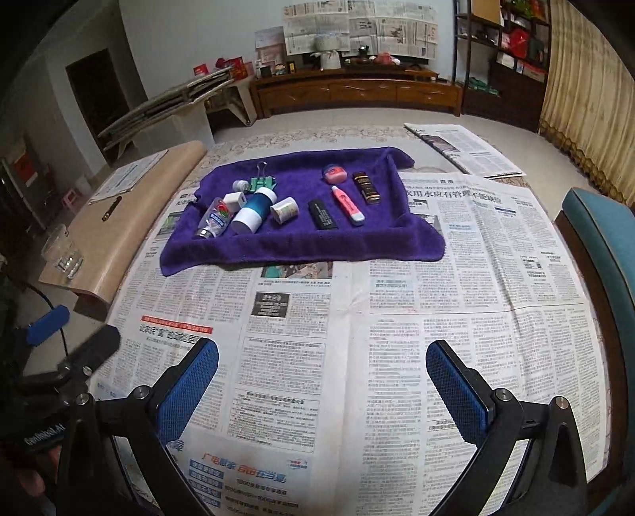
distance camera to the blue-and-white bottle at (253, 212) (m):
0.316
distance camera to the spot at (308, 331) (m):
0.247
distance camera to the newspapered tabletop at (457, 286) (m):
0.255
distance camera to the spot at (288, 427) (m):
0.192
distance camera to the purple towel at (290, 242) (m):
0.283
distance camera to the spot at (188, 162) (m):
0.511
